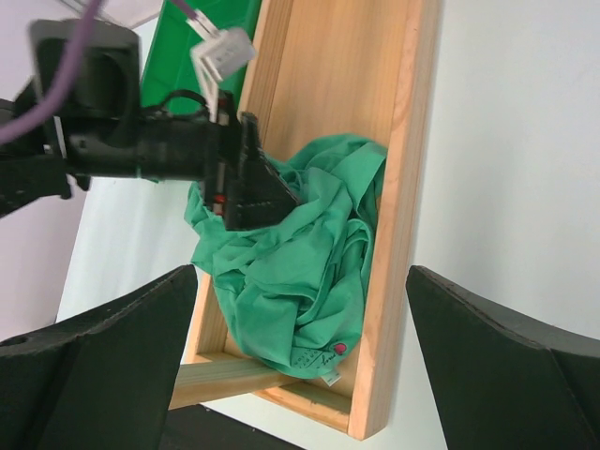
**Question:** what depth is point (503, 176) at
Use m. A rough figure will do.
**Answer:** 0.34 m

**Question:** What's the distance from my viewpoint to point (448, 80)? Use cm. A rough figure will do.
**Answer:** 39 cm

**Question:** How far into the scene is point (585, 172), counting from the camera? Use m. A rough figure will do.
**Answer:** 0.30 m

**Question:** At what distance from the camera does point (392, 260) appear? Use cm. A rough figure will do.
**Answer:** 34 cm

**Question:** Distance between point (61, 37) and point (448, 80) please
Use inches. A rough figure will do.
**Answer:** 14 in

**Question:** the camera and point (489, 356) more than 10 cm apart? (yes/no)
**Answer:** No

